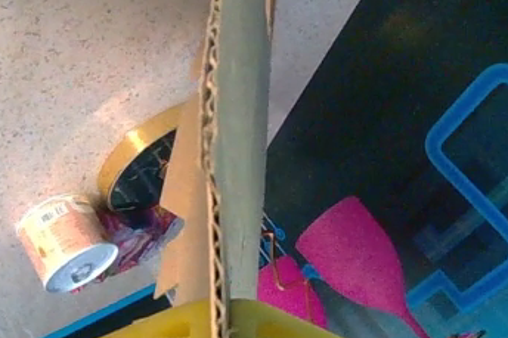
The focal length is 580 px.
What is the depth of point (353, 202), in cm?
58.8
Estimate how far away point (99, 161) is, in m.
0.534
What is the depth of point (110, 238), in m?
0.593
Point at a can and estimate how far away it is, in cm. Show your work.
Position in the image: (61, 233)
Endpoints: (31, 260), (99, 222)
Size in pixels = √((99 - 31)² + (260 - 222)²) = 78 px
Actual size ≈ 6.9 cm
Depth = focal length × actual size / size in pixels = 580 × 6.9 / 78 = 51.3 cm
